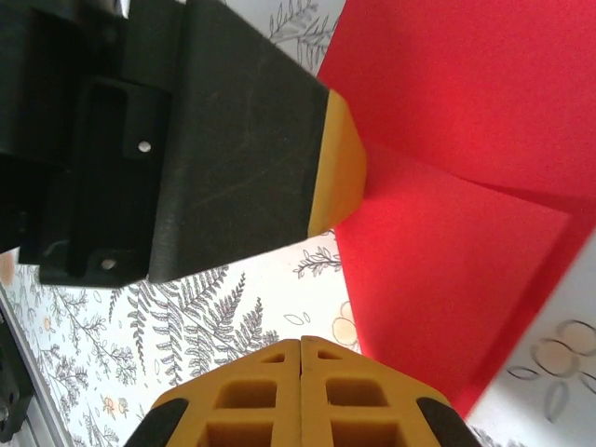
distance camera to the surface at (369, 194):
12 centimeters
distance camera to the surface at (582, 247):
9 centimeters
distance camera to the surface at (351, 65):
13 centimeters
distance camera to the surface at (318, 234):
9 centimeters
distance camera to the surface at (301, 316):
14 centimeters
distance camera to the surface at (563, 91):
9 centimeters
